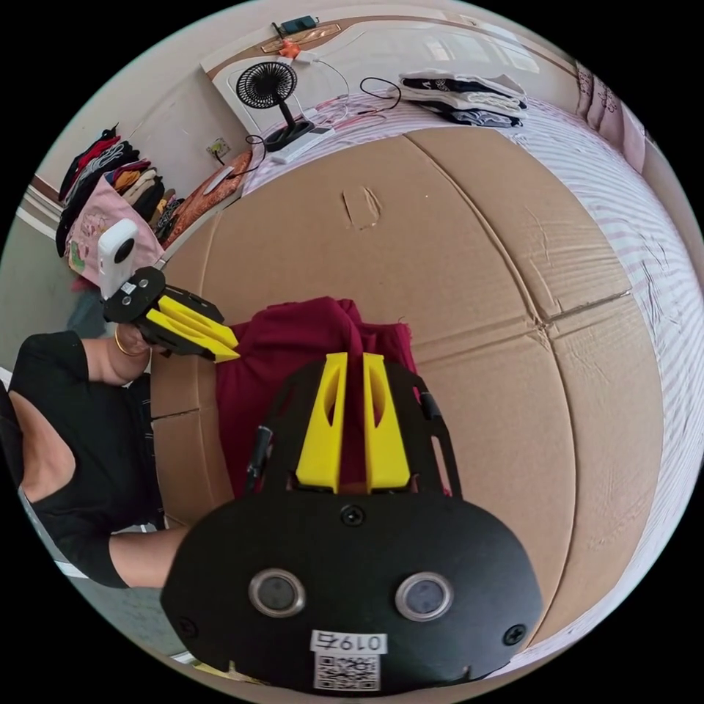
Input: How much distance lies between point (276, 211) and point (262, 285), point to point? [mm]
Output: 188 mm
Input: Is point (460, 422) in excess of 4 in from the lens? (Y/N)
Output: Y
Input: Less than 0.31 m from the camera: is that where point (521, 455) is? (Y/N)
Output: Y
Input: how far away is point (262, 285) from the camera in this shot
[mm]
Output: 299 mm
